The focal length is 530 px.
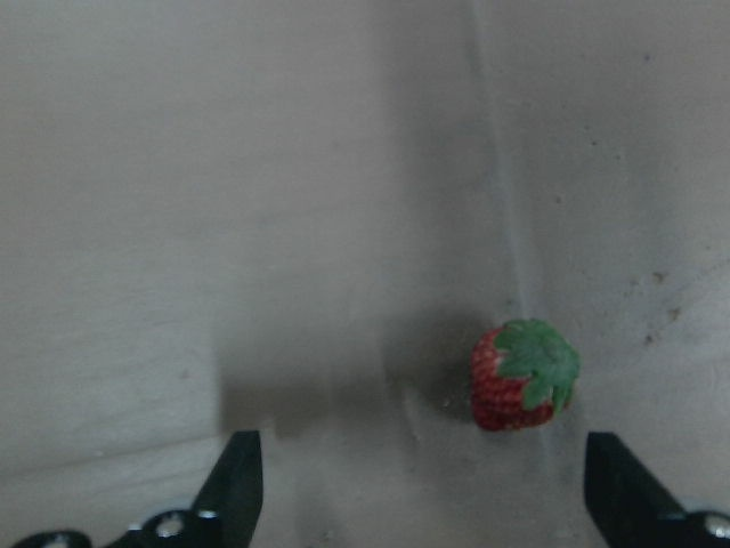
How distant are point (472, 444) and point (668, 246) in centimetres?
9.7

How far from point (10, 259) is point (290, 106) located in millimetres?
97

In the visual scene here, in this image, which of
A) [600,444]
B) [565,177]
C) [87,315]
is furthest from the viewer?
[565,177]

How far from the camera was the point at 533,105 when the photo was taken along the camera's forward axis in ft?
0.593

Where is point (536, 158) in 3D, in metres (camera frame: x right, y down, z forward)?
(0.057, -0.040, 0.180)

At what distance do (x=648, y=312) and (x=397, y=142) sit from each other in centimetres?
10.4

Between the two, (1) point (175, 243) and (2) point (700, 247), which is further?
(2) point (700, 247)

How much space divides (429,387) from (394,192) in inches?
2.55

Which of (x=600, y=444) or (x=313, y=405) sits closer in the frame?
(x=600, y=444)

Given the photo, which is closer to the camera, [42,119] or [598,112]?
[42,119]

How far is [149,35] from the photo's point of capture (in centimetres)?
16.7

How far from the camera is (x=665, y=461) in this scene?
18.0 cm

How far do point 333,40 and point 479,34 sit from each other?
0.050 m

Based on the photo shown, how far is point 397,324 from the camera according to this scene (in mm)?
171

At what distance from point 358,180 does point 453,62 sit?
5.2 cm

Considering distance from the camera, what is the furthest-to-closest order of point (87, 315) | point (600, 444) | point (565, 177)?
point (565, 177), point (87, 315), point (600, 444)

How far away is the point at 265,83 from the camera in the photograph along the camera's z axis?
0.558 ft

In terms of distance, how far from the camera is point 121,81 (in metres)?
0.165

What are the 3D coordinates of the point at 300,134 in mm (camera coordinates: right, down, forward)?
(-22, -46, 171)

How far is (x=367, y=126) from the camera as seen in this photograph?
0.569 ft

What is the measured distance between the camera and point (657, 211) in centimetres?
18.4

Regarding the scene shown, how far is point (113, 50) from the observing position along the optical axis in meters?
0.165

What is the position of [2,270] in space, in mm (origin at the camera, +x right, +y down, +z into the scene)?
(-110, -2, 158)
